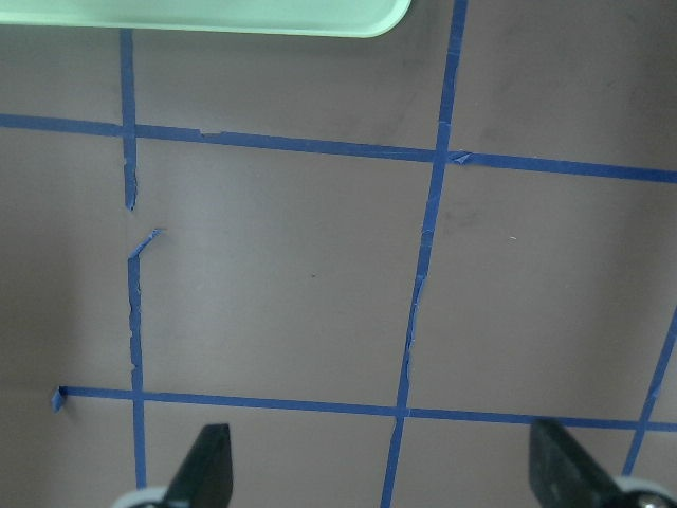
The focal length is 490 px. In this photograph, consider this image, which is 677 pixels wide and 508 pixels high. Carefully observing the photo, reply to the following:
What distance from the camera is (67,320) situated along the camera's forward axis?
42.2 centimetres

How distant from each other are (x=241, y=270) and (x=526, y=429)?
1.010ft

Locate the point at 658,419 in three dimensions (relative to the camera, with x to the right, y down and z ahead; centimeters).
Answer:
(30.7, 15.8, 47.0)

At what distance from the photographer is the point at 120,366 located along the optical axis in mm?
437

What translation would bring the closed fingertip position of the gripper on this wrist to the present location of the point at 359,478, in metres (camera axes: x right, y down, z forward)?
(0.007, 0.161, 0.321)

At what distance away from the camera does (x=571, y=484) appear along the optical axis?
118 mm

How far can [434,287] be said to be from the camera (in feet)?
1.385

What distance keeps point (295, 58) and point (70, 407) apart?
1.203 feet

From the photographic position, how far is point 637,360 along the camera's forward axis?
450 millimetres

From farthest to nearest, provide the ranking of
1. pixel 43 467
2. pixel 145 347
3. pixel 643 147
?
pixel 43 467 → pixel 145 347 → pixel 643 147

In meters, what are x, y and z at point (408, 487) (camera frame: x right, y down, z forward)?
(0.068, 0.230, 0.487)

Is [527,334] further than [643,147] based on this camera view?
Yes

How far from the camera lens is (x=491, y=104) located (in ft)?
1.238

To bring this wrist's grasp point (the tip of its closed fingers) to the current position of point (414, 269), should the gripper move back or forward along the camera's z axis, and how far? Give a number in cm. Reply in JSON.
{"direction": "forward", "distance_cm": 25.6}

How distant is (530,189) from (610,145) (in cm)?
7.0

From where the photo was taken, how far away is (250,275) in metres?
0.414

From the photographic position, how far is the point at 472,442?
47.2 centimetres

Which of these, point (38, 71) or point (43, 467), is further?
point (43, 467)

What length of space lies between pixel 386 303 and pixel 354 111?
16.2 centimetres

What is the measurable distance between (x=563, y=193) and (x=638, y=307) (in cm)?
13.1

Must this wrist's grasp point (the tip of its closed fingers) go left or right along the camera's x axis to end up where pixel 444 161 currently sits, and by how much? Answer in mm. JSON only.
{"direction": "right", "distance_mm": 71}

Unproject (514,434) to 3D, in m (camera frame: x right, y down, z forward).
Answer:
(0.168, 0.172, 0.471)

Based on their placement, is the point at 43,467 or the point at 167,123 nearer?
the point at 167,123

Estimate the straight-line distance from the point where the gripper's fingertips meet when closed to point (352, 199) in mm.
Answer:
258

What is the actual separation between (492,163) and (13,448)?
505mm

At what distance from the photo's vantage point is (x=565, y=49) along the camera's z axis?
366 mm

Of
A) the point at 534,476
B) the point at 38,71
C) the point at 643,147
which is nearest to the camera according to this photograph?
the point at 534,476
